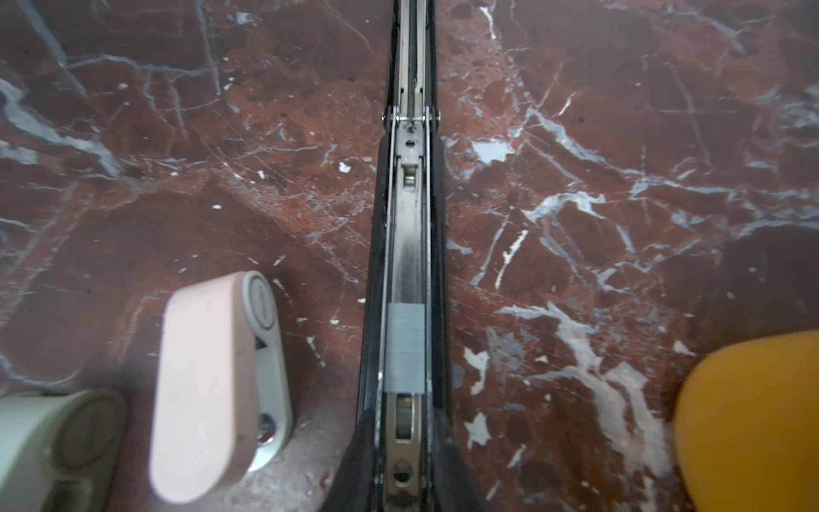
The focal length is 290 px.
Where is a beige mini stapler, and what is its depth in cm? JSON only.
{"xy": [223, 414], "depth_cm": 8.1}
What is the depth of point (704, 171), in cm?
15.1
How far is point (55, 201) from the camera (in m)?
0.142
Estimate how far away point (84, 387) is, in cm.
11.8
